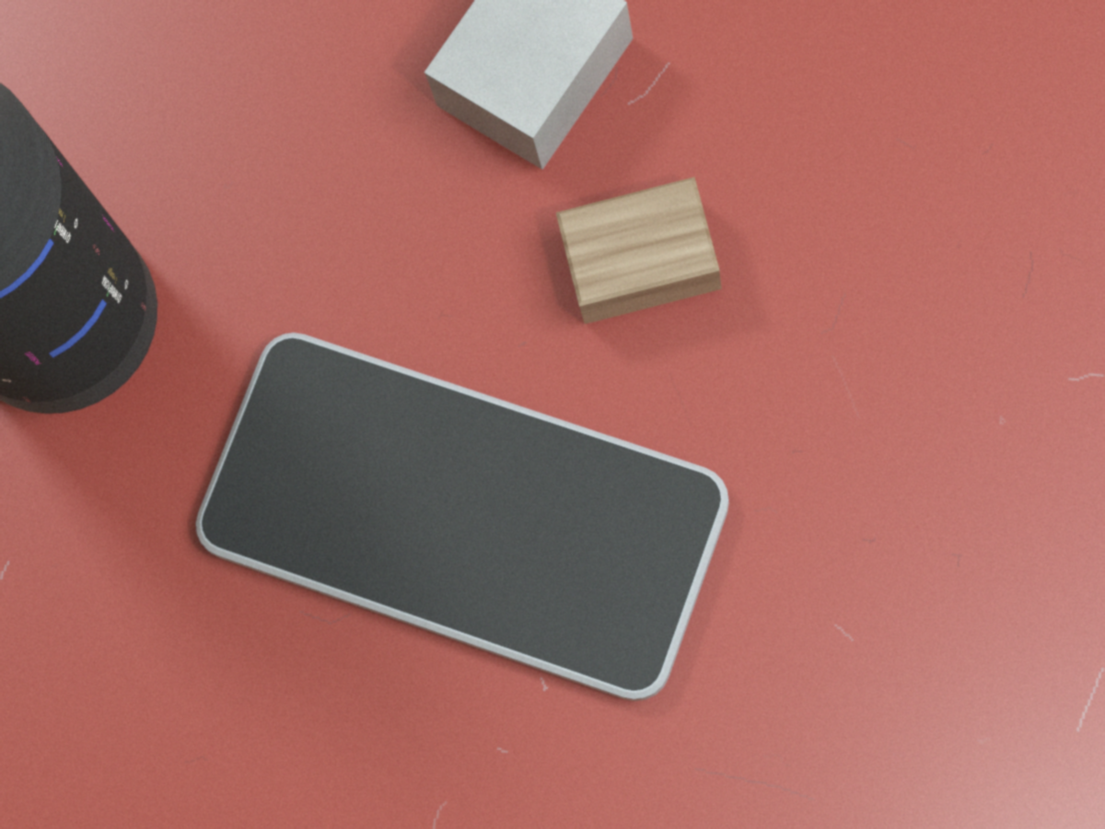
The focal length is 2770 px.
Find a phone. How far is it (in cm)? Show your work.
Pixel: (464, 515)
Endpoints: (230, 432), (697, 595)
Size in pixels = √((697 - 230)² + (595 - 432)²) = 495 px
True size ≈ 15.1 cm
Depth = focal length × true size / size in pixels = 2770 × 15.1 / 495 = 84.5 cm
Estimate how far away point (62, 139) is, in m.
0.88
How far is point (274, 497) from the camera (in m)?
0.84
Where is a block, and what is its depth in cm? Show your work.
Pixel: (529, 68)
Endpoints: (468, 10), (592, 96)
Size in pixels = √((592 - 468)² + (96 - 10)²) = 151 px
True size ≈ 4.7 cm
Depth = focal length × true size / size in pixels = 2770 × 4.7 / 151 = 86.2 cm
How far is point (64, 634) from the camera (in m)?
0.84
